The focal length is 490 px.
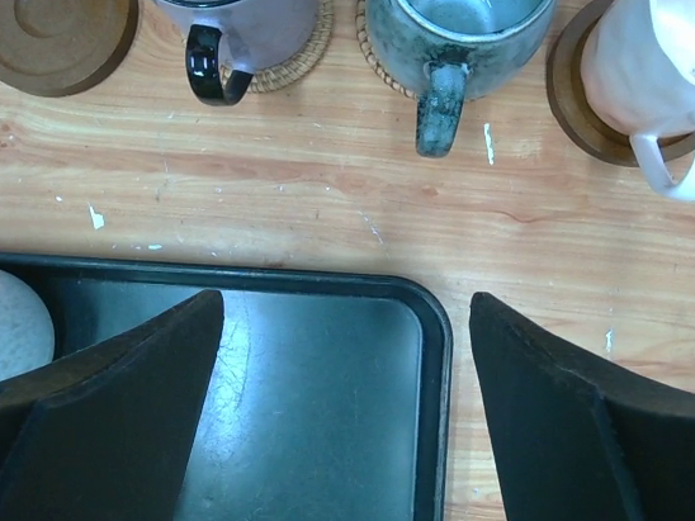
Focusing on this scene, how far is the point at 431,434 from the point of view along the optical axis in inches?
11.70

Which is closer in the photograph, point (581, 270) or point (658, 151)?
point (658, 151)

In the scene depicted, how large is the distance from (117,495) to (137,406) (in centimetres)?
1.5

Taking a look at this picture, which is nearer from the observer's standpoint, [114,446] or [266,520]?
[114,446]

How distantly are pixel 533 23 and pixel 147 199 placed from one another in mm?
243

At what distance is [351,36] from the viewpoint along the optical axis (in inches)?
12.01

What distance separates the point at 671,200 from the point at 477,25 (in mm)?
161

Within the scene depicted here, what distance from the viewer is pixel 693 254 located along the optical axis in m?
0.29

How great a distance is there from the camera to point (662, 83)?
21.4 cm

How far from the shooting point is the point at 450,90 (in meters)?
0.22

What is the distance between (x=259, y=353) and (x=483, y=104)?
20.9 cm

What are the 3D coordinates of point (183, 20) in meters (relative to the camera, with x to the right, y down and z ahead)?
(-0.077, -0.112, 0.228)

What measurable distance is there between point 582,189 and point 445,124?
0.416 ft

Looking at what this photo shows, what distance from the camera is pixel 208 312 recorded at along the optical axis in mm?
140

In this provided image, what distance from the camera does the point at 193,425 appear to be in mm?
129

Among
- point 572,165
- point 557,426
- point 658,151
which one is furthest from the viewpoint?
point 572,165

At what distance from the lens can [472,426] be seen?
0.30 metres

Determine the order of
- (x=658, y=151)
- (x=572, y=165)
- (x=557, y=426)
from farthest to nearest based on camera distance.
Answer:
(x=572, y=165), (x=658, y=151), (x=557, y=426)

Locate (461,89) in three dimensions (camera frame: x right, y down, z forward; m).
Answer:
(0.052, -0.078, 0.219)

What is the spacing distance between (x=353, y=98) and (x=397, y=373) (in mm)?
174

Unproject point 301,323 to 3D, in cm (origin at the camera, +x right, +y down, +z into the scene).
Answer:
(-2.8, 3.9, 31.1)

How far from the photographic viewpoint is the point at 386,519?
309 mm
